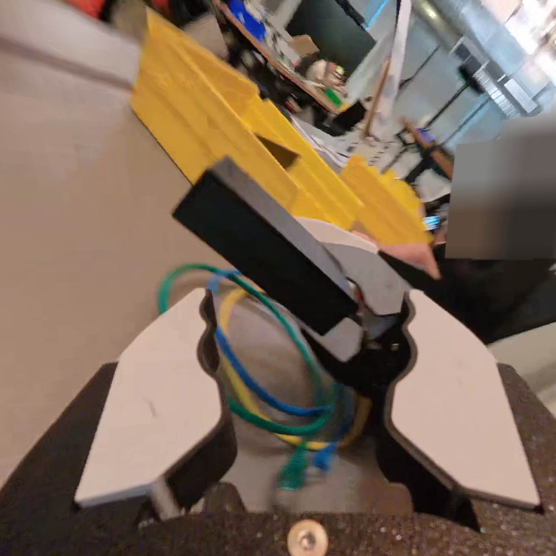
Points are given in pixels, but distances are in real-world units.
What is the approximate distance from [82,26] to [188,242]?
45.2 cm

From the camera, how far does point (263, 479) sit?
0.670 feet

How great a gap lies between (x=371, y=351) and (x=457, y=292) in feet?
3.287

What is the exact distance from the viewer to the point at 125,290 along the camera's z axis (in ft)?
0.826

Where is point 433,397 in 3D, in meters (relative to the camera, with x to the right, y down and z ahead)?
(0.037, 0.029, 0.071)

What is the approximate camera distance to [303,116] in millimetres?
4224

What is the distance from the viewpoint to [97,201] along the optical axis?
0.304m

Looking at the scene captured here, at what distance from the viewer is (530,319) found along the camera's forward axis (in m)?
1.054

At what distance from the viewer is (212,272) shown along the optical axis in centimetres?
33.2

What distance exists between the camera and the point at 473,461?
5.6cm

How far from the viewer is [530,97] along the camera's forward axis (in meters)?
4.925

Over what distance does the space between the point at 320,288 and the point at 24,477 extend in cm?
11.1

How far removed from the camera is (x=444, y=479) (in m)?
0.055

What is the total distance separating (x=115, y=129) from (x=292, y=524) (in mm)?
457

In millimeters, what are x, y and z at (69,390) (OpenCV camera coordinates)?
(-108, 61, 179)

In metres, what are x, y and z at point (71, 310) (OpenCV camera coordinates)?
(-0.124, 0.022, 0.214)
